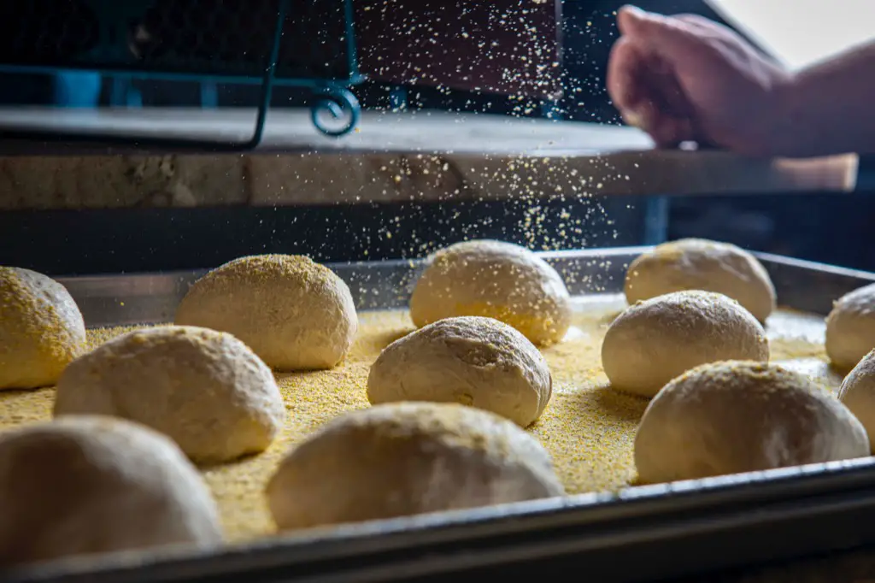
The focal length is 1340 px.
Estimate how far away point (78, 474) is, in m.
0.408
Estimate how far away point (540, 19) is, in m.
0.579
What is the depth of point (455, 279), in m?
0.635
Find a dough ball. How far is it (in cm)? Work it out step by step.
Position in the image: (408, 466)
Endpoints: (269, 481), (545, 452)
Apparent size = √((545 − 269)² + (481 − 452)²) = 278 px
Actual size ≈ 9.0 cm
Distance from the camera = focal length × actual size ÷ apparent size = 1340 × 9.0 ÷ 278 = 43.4 cm
